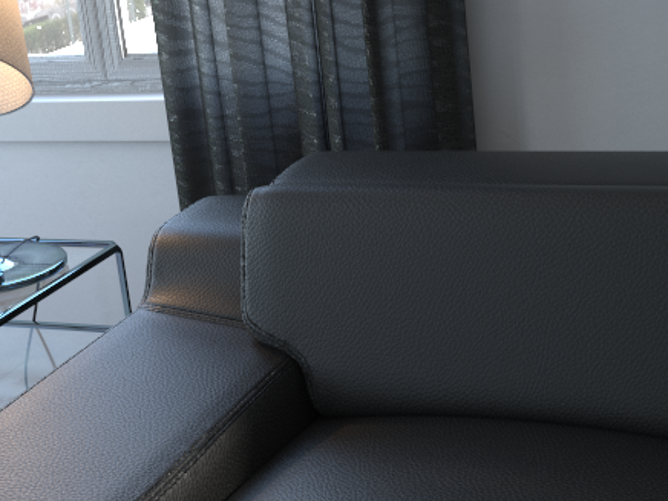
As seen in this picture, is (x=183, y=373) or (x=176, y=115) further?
(x=176, y=115)

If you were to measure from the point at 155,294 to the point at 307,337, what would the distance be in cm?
30

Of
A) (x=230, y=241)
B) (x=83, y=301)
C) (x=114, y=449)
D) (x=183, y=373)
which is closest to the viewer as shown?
(x=114, y=449)

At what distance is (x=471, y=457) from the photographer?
167cm

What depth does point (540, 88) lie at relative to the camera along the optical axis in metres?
2.40

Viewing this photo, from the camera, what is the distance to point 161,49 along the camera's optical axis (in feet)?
8.32

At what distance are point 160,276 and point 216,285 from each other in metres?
0.10

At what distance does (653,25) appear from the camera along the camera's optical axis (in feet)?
7.50

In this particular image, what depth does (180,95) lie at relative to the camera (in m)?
2.56

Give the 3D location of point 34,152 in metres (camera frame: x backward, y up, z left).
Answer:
(-2.87, 0.21, 0.64)

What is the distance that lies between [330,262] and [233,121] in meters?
0.75

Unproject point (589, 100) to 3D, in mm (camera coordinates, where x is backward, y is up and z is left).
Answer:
(-2376, 264, -449)

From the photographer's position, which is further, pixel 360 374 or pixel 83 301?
pixel 83 301

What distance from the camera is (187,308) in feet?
6.65

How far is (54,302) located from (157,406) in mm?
1290

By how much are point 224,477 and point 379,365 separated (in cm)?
27

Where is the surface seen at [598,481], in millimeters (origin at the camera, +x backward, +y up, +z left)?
(-1587, -266, -305)

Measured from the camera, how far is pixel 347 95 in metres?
2.41

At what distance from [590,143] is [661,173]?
590 mm

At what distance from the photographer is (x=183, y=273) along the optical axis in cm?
206

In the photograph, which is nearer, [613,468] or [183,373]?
[613,468]

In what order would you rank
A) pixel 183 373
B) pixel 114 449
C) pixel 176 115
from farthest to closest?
pixel 176 115, pixel 183 373, pixel 114 449

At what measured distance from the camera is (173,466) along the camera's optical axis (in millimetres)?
1630
